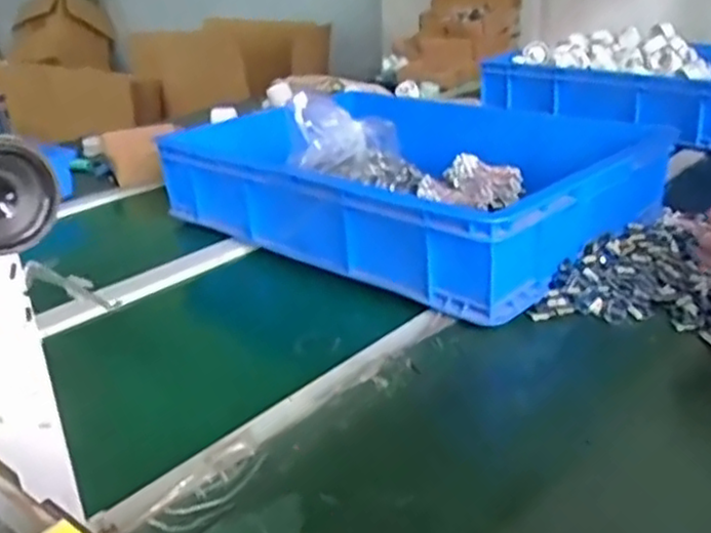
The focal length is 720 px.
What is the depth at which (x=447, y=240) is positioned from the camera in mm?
697

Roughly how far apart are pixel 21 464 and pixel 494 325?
435 millimetres

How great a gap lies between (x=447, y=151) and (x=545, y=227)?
471mm

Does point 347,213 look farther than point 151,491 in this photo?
Yes

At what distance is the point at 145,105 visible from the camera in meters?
2.671

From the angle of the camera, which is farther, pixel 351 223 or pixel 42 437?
pixel 351 223

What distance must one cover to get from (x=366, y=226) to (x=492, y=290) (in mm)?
162

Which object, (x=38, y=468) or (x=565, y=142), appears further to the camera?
(x=565, y=142)

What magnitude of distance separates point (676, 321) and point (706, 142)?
0.613 metres

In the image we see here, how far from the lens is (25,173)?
354mm

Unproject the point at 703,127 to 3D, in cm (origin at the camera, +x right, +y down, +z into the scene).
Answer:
(58.5, -23.4, 119.0)

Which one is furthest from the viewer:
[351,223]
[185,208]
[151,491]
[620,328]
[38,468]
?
[185,208]

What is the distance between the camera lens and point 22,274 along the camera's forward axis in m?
0.387

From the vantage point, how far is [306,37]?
238.7cm

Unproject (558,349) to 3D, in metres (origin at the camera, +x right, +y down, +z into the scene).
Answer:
(0.194, 0.079, 0.679)

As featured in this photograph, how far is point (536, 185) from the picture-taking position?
113.6 cm

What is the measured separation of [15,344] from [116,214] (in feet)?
2.970

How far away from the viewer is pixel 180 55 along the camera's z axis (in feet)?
8.383

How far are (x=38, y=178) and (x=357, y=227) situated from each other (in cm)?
45.8

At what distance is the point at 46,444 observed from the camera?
1.387 feet

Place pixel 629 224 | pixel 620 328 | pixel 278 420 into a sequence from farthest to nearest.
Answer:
pixel 629 224
pixel 620 328
pixel 278 420

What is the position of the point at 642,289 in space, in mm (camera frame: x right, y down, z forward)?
(310, 25, 765)

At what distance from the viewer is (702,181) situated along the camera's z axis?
1098 millimetres
